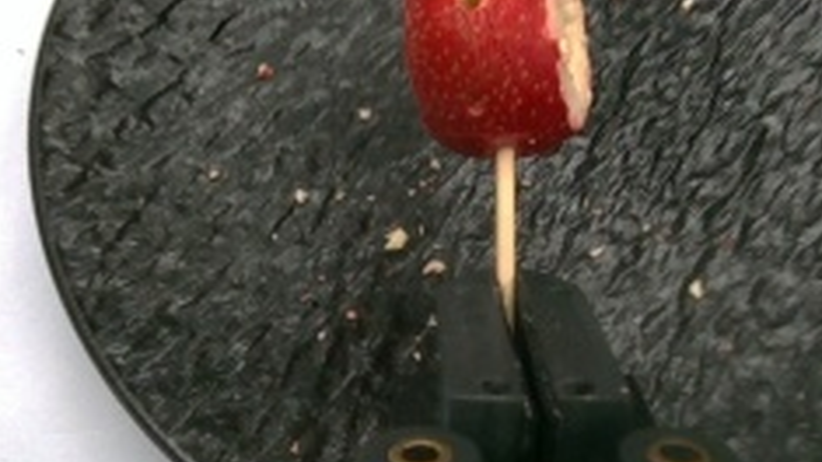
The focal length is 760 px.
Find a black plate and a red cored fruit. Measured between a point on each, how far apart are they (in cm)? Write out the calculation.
Black plate: at (788, 215), depth: about 16.1 cm
Red cored fruit: at (494, 19), depth: about 9.0 cm
Gap across the image: about 7.1 cm
Depth gap = 16.1 - 9.0 = 7.1 cm
Distance = sqrt(gap across the image^2 + depth gap^2) = sqrt(7.1^2 + 7.1^2) = 10.0 cm
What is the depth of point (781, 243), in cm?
15.9
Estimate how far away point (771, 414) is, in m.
0.141
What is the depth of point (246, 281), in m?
0.143
